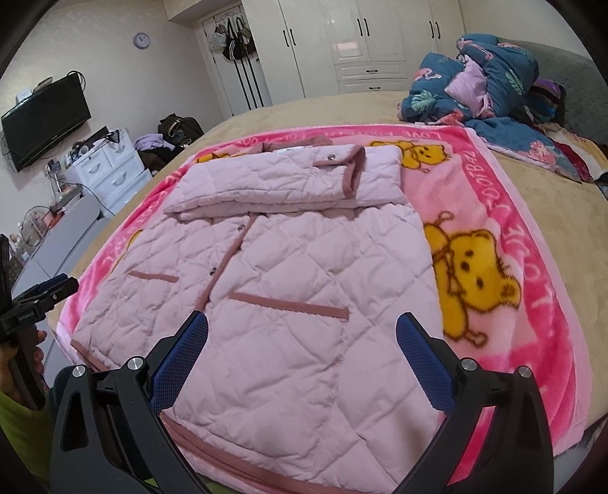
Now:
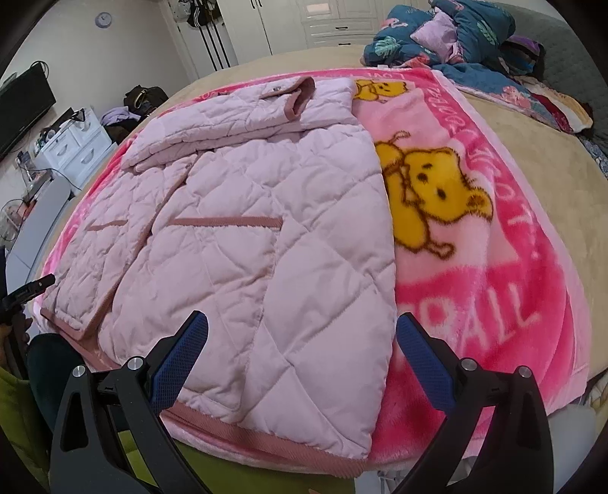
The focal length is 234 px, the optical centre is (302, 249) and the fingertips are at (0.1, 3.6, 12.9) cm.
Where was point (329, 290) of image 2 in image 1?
[395, 382]
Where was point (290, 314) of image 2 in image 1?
[363, 402]
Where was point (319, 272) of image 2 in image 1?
[387, 367]
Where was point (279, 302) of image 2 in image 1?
[354, 391]
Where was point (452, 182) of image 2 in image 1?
[489, 269]
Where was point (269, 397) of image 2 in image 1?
[341, 461]
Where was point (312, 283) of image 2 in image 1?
[382, 377]
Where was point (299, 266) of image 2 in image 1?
[369, 360]
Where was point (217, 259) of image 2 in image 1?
[291, 345]
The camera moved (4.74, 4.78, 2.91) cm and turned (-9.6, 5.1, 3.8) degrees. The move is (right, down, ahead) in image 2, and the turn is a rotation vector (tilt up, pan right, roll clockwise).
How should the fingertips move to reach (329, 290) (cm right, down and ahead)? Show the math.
Match in image 1: (395, 382)
Lens distortion: too large to triangulate
Depth ≈ 14.0 cm
Right of the camera = (x − centre x) × depth / focal length = (329 − 302) × 14.0 / 234 = 1.6 cm
Down from the camera = (y − centre y) × depth / focal length = (290 − 249) × 14.0 / 234 = 2.5 cm
Offset = (right, down, depth) − fingertips = (1.6, 2.5, 14.0) − (0.1, 3.6, 12.9) = (1.5, -1.1, 1.1) cm
If I closed now, would that point be between the fingertips? maybe
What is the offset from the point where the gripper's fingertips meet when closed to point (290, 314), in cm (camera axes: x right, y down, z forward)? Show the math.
Match in image 1: (363, 402)
Lens distortion: too large to triangulate
Depth ≈ 13.7 cm
Right of the camera = (x − centre x) × depth / focal length = (290 − 302) × 13.7 / 234 = -0.7 cm
Down from the camera = (y − centre y) × depth / focal length = (314 − 249) × 13.7 / 234 = 3.8 cm
Offset = (right, down, depth) − fingertips = (-0.7, 3.8, 13.7) − (0.1, 3.6, 12.9) = (-0.8, 0.2, 0.8) cm
If I closed now, would that point be between the fingertips? maybe
